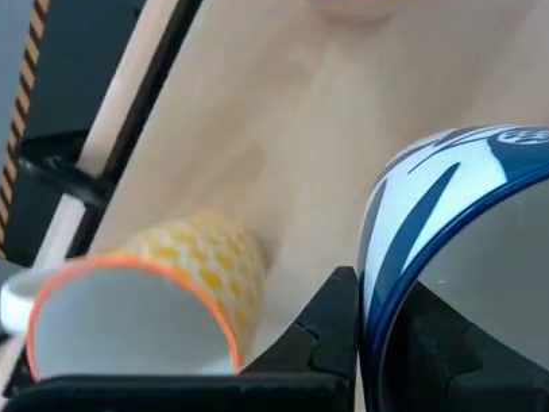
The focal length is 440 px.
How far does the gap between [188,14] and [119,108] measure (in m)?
0.079

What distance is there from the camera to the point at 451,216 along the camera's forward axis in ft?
0.233

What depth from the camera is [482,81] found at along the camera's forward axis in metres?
0.227

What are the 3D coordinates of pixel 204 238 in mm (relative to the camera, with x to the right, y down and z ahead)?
(-31, 15, 208)

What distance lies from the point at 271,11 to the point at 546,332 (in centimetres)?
20.2

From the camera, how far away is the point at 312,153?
0.251 m

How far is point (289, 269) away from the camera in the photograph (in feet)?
0.883

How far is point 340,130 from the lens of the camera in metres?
0.245

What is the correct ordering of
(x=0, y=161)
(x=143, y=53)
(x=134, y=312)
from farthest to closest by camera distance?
(x=0, y=161)
(x=143, y=53)
(x=134, y=312)

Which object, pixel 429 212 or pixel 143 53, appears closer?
pixel 429 212

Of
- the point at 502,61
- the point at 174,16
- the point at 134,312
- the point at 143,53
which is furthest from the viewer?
the point at 143,53

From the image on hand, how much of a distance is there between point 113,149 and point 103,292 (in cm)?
14.3

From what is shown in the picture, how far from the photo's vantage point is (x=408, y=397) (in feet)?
0.241

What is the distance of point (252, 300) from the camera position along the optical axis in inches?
8.03

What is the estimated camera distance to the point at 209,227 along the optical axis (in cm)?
23.4

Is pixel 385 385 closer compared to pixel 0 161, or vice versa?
pixel 385 385

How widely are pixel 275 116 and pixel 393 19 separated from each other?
8.2cm

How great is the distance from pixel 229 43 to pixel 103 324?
15.5cm

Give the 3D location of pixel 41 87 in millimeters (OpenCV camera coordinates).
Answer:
(-555, -285, 1134)

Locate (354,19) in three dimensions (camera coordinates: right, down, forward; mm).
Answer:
(43, -100, 231)

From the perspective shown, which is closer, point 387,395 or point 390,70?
point 387,395

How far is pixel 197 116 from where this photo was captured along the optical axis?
0.257m
